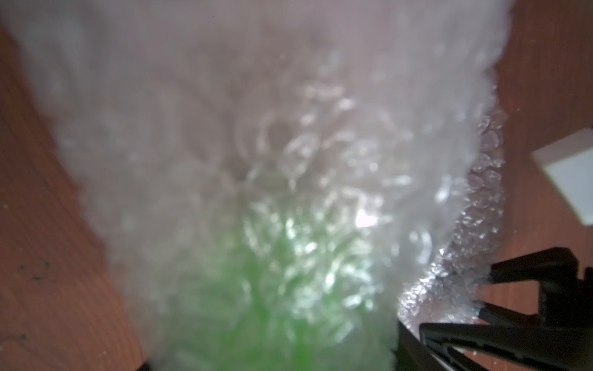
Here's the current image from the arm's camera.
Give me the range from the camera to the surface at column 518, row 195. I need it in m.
~0.166 meters
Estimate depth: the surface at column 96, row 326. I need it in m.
~0.116 meters
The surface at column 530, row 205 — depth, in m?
~0.171 meters
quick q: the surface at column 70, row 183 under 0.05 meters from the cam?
nope
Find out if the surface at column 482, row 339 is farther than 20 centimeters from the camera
nope
